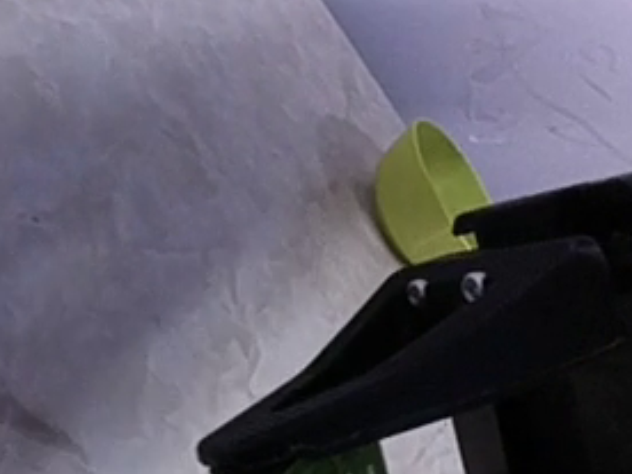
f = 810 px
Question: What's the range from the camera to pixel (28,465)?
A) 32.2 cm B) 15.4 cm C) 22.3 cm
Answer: C

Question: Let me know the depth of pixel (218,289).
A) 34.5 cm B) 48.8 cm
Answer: A

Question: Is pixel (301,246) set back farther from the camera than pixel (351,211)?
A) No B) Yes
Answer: A

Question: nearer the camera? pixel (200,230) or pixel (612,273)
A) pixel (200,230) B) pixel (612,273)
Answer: B

